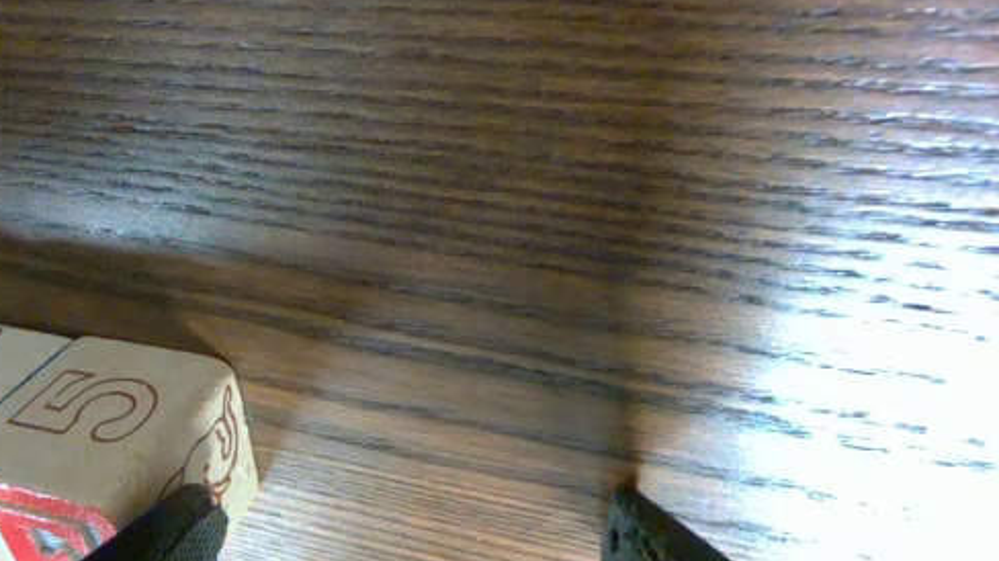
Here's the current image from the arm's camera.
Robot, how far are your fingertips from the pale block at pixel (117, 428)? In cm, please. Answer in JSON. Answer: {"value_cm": 4.2}
